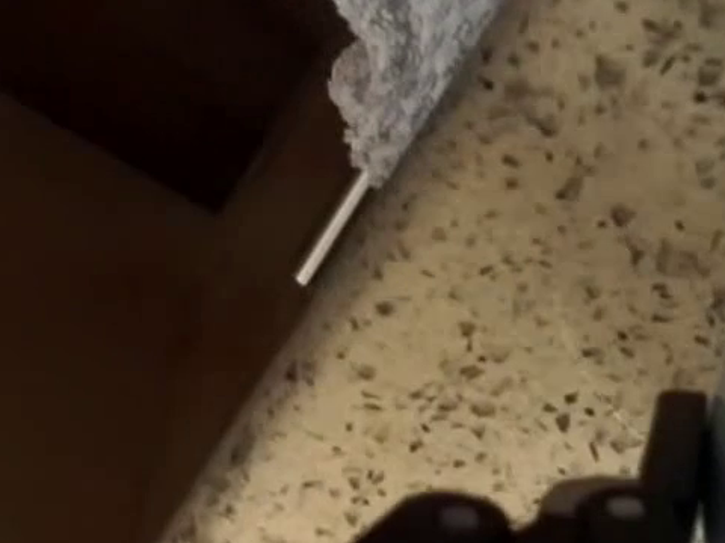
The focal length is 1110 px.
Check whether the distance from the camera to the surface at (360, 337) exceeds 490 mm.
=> nope
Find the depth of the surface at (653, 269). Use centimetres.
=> Roughly 20.6 cm from the viewpoint.
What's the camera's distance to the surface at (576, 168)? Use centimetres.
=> Depth: 20.0 cm.
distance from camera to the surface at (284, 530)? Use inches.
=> The surface at (284, 530) sits about 8.7 in away.
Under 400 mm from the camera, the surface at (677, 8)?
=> yep
